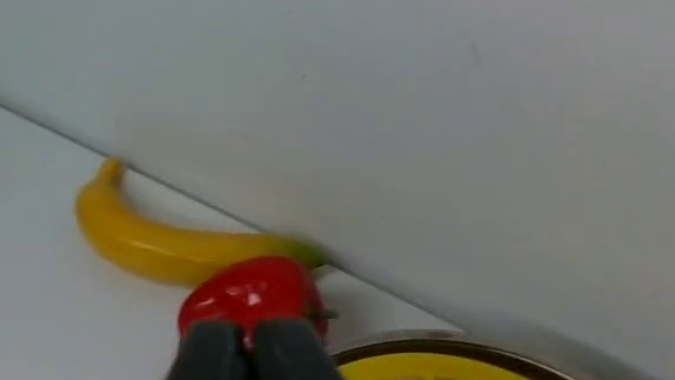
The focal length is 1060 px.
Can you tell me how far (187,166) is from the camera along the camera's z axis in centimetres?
71.4

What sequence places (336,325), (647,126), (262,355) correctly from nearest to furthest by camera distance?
(262,355) → (647,126) → (336,325)

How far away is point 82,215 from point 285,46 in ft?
0.731

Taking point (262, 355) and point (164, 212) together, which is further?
point (164, 212)

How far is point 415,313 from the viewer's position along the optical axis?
689mm

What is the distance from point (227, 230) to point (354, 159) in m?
0.154

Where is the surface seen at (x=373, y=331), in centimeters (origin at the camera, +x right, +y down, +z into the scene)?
(2.2, 8.8, 67.8)

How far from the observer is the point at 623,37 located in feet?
1.474

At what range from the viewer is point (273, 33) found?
56.1 centimetres

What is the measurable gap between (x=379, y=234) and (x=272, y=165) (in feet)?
0.254

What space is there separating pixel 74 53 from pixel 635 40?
0.378 meters

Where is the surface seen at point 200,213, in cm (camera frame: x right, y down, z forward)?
(-9.5, 1.7, 73.8)

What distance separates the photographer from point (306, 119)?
603 millimetres

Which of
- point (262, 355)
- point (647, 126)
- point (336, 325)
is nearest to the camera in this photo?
point (262, 355)

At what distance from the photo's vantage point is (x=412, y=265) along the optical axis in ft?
2.148

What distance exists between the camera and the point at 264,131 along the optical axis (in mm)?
635

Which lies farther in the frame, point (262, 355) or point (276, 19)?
point (276, 19)

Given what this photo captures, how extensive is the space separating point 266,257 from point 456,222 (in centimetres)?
12.0

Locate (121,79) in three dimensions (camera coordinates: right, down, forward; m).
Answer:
(-0.139, -0.071, 0.677)

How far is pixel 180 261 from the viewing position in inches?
26.38

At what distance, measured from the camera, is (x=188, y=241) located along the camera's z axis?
682mm

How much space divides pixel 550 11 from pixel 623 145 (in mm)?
75

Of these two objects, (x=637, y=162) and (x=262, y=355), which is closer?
(x=262, y=355)
